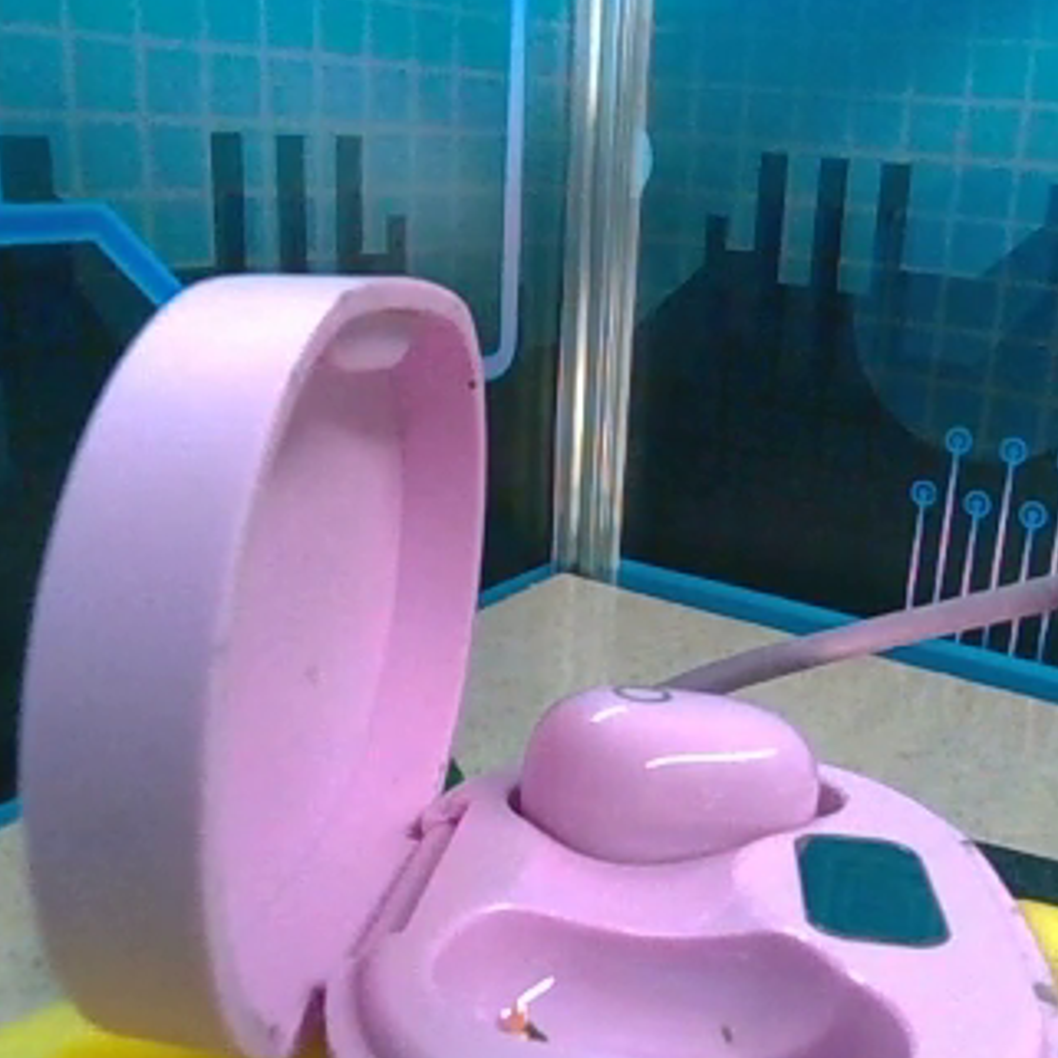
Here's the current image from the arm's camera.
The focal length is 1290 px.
How wide is the earbud seen at x=634, y=776 from the gripper's point of view? (in inches) Number only. 0.5
Give an estimate of the overall length of the earbud seen at x=634, y=776. (in inches) Number only. 0.8
I'd like the distance from the camera to the pink charging case seen at x=693, y=1023. (in inches) Number only. 2.7
Between the dark teal button seen at x=861, y=884 and the earbud seen at x=634, y=776, what's the distance? (in inches) Number only. 0.6
